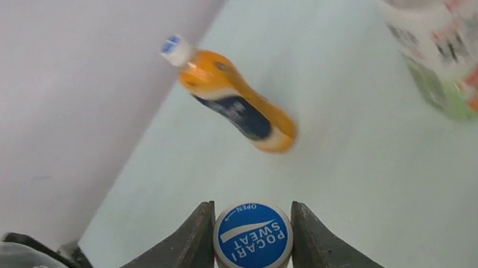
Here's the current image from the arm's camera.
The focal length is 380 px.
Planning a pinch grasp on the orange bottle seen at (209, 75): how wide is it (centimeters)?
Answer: From the image, the width of the orange bottle seen at (209, 75) is estimated at 5.2 centimeters.
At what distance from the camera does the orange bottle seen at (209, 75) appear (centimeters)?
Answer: The orange bottle seen at (209, 75) appears at a camera distance of 42.4 centimeters.
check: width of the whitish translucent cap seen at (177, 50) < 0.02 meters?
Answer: Nope.
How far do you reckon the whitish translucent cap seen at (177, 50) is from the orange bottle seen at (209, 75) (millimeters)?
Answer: The direct distance between the whitish translucent cap seen at (177, 50) and the orange bottle seen at (209, 75) works out to 43 millimeters.
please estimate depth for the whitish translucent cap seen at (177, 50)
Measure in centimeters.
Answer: The whitish translucent cap seen at (177, 50) sits 40.5 centimeters from the camera.
